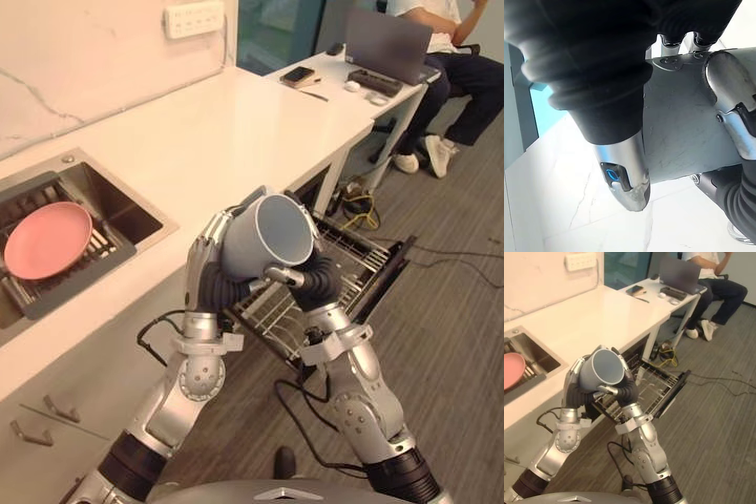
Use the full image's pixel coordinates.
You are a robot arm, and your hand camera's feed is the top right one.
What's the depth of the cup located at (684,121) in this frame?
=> ~9 cm
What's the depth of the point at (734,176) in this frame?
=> ~11 cm
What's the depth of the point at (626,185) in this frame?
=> ~8 cm
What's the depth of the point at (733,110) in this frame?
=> ~8 cm
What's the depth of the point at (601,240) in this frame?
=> ~65 cm
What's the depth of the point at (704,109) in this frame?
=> ~9 cm
